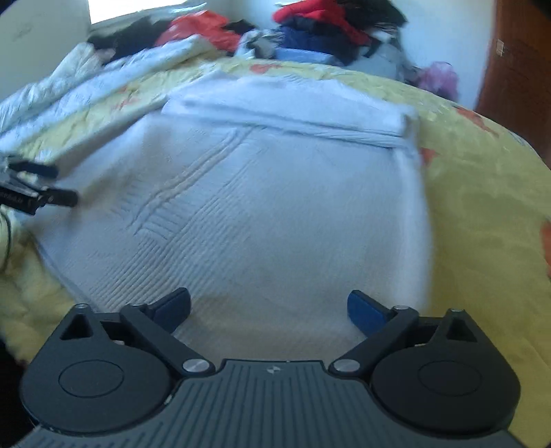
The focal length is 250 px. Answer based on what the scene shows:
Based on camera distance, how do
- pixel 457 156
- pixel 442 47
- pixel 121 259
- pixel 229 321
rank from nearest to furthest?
pixel 229 321 → pixel 121 259 → pixel 457 156 → pixel 442 47

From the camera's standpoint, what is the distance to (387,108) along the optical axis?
0.354 metres

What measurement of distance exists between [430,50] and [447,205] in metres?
2.150

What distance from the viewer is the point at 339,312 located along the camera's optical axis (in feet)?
0.504

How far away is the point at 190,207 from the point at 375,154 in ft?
0.690

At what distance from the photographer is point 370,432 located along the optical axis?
0.035 m

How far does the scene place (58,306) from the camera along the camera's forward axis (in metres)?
0.140

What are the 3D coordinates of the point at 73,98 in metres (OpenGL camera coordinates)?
(-0.526, 0.354, -0.463)

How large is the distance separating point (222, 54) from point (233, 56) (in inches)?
1.61

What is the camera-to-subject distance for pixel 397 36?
1.443 meters

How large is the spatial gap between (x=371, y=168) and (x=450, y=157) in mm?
157

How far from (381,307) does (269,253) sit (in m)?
0.095

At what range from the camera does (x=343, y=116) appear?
31.6 cm

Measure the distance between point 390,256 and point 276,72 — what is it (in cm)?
55.6

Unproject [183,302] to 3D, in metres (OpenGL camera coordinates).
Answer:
(-0.044, -0.036, -0.122)

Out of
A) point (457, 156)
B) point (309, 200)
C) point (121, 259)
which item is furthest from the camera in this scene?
point (457, 156)

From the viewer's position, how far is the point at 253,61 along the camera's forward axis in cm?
69.3

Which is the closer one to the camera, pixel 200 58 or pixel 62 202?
pixel 62 202

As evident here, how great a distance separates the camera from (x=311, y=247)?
18.6 cm

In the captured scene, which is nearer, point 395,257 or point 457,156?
point 395,257

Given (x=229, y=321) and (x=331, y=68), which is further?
(x=331, y=68)

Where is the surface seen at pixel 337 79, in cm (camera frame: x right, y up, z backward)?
(16.1, 36.3, -52.3)

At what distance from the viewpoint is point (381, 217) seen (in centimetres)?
20.6
